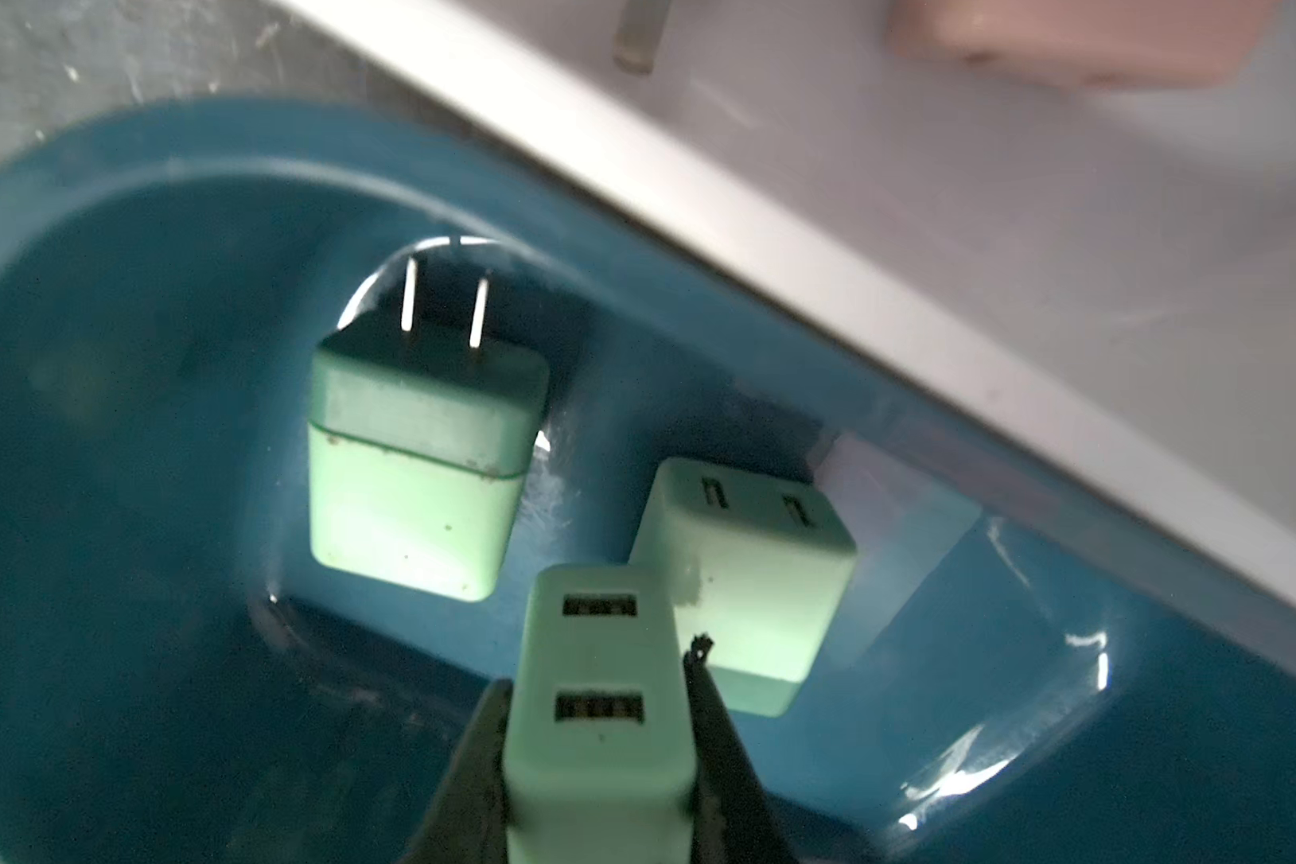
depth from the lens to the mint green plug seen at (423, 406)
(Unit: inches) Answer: 3.7
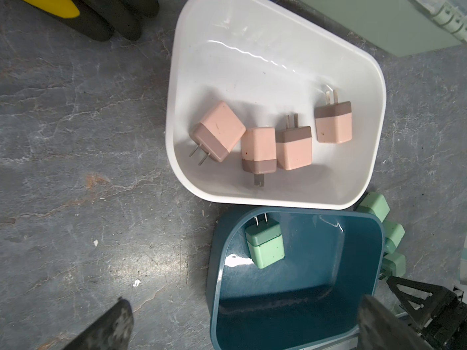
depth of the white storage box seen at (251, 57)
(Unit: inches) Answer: 9.9
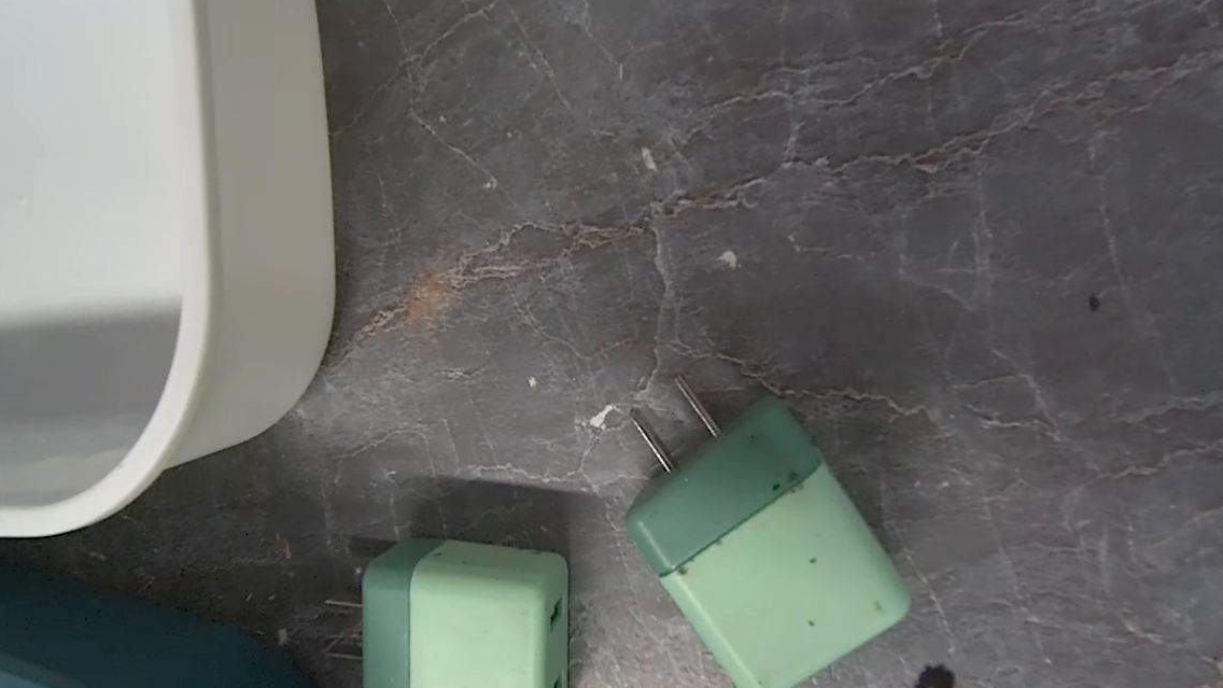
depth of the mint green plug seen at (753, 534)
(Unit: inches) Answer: 5.8
